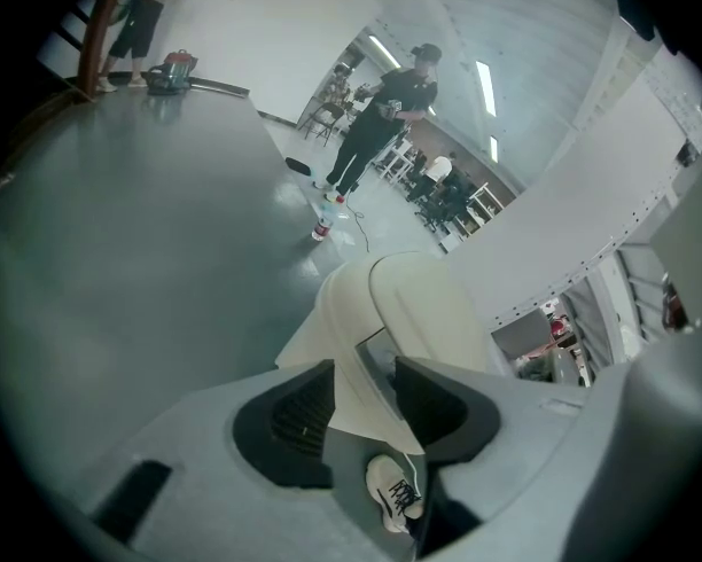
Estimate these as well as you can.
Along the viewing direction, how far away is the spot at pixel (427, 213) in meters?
3.93 m.
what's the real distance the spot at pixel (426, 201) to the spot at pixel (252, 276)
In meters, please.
4.49 m.
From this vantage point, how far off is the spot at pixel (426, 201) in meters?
3.89 m.
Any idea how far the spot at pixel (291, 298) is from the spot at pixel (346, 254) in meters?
0.88 m.
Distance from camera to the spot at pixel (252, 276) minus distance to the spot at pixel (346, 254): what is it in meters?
-0.86 m.
